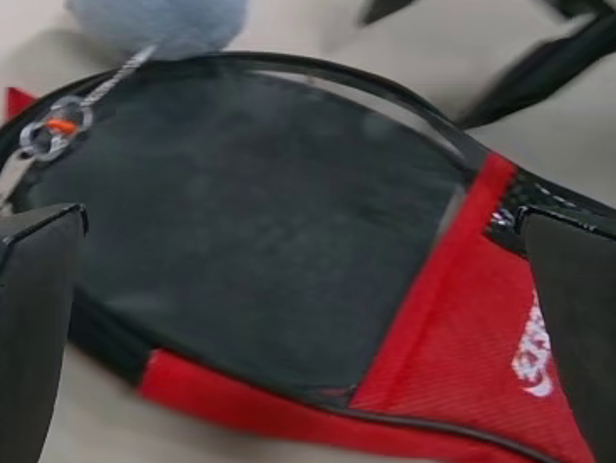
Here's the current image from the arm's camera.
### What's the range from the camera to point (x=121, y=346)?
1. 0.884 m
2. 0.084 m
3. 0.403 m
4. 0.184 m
4. 0.184 m

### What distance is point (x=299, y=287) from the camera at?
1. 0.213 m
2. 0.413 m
1. 0.213 m

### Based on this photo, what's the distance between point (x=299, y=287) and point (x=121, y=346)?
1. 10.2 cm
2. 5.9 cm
2. 5.9 cm

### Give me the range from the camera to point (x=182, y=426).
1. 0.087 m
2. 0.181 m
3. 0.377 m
2. 0.181 m

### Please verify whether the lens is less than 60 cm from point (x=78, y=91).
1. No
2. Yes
2. Yes

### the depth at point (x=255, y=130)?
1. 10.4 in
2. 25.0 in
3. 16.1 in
1. 10.4 in

